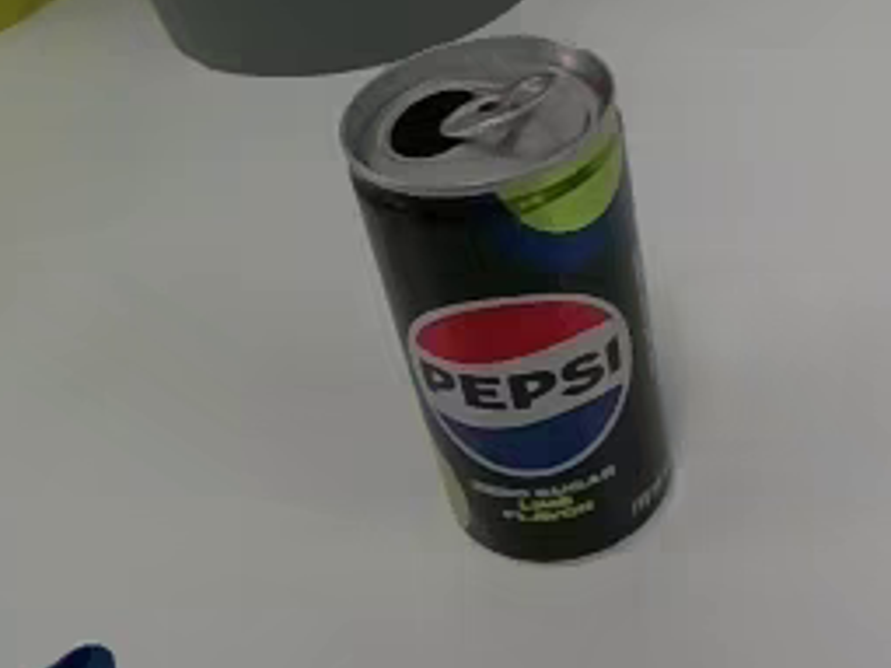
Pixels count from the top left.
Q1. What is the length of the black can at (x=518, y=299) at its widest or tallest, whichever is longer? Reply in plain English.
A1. I'd put the black can at (x=518, y=299) at 4.4 inches.

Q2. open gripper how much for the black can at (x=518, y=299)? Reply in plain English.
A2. Probably around 1.9 inches.

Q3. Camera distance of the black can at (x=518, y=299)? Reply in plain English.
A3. The depth is 9.9 inches.

